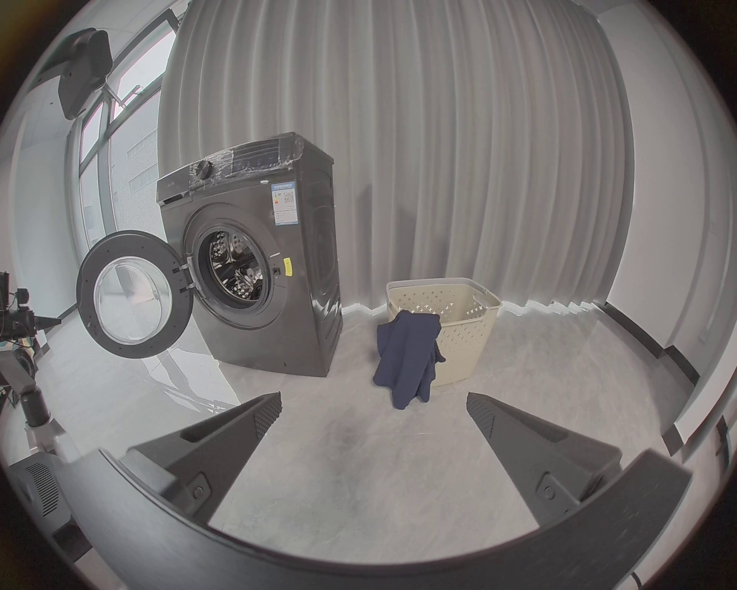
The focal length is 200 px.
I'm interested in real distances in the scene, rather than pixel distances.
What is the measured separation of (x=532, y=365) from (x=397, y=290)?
0.76 metres

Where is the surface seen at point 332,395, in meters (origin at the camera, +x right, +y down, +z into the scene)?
(-0.139, 0.385, 0.700)

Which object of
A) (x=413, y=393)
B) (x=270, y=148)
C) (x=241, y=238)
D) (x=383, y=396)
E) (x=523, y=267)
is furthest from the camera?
(x=523, y=267)

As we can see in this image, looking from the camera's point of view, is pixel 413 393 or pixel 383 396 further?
pixel 383 396

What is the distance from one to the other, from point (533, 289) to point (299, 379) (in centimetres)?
155.2

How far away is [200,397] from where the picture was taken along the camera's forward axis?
61.9 cm

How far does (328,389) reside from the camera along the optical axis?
724 millimetres

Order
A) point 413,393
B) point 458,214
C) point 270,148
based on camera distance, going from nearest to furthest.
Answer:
point 270,148
point 413,393
point 458,214

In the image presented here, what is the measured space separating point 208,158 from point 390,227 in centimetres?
88.0

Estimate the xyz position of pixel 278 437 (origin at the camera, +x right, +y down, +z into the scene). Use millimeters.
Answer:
(-298, 472, 531)

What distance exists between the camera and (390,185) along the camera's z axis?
952 mm

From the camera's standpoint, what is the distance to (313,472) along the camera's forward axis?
44.1cm

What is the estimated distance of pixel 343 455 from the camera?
0.49 metres

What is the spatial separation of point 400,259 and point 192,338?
52.87 inches

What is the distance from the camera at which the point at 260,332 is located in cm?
67.3

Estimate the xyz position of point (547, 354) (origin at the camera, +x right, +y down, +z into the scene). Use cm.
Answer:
(93.6, 31.6, 79.6)

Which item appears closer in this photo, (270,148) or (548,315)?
(270,148)

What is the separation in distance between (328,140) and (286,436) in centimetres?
123.4

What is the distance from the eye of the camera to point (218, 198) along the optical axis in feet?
1.51

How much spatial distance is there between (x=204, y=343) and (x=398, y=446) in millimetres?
1121

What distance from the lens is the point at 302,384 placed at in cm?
73.9

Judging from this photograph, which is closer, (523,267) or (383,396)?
(383,396)

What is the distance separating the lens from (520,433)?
0.05m
